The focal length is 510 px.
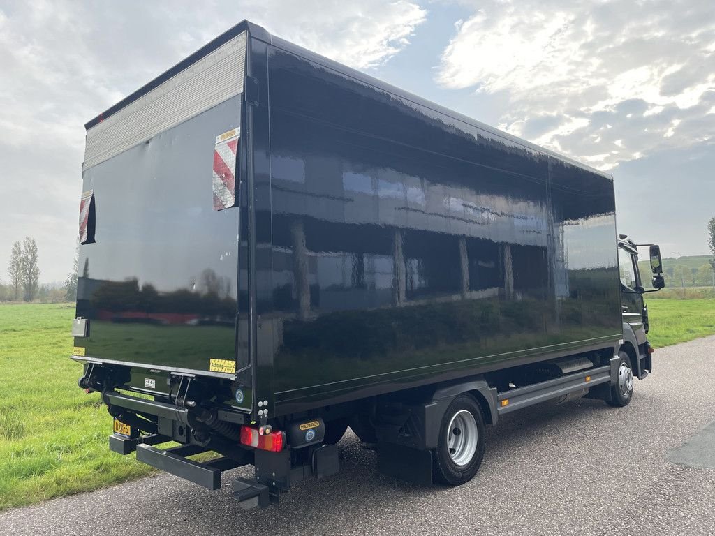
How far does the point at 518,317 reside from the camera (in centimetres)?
514

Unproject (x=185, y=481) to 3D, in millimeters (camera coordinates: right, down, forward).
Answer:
(-1542, 1917, 4613)

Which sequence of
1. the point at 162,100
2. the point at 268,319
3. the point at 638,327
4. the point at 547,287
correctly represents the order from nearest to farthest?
the point at 268,319, the point at 162,100, the point at 547,287, the point at 638,327

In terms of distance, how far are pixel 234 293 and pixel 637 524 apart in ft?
10.4

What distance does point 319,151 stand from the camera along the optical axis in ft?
11.5

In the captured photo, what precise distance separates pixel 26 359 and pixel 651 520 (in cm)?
1607

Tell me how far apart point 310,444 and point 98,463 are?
278 centimetres

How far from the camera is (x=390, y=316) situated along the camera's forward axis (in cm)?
385

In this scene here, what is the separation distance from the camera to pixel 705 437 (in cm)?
568

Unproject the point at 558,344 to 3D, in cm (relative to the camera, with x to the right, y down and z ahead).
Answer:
(223, 85, 571)

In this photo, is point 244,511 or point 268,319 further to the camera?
point 244,511

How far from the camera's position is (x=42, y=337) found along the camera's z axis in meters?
21.7

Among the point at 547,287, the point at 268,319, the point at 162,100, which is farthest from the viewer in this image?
the point at 547,287

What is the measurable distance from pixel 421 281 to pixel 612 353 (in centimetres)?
436

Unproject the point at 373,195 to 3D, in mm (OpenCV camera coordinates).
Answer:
(123, -545, 3850)

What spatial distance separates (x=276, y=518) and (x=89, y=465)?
2227 mm

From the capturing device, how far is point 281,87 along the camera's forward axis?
10.8ft

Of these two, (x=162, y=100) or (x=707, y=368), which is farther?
(x=707, y=368)

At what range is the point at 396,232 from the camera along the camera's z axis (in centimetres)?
400

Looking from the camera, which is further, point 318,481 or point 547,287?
point 547,287

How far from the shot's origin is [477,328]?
463cm

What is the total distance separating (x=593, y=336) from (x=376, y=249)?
3.88 m

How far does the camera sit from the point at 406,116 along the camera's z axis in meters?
4.18
